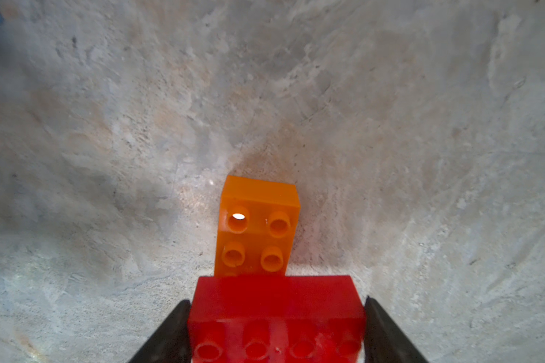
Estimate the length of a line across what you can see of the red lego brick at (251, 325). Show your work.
Actual span ≈ 5.7 cm
Edge pixels: (188, 325), (364, 325)
Span in pixels = 364 − 188 = 176 px
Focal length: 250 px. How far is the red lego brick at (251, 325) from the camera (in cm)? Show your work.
Depth = focal length × actual span / span in pixels = 250 × 5.7 / 176 = 8.1 cm
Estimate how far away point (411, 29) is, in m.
0.096
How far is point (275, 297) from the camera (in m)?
0.086
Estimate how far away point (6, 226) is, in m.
0.120
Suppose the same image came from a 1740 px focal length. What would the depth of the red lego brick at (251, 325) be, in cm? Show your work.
Depth = focal length × actual span / span in pixels = 1740 × 5.7 / 176 = 56.4 cm
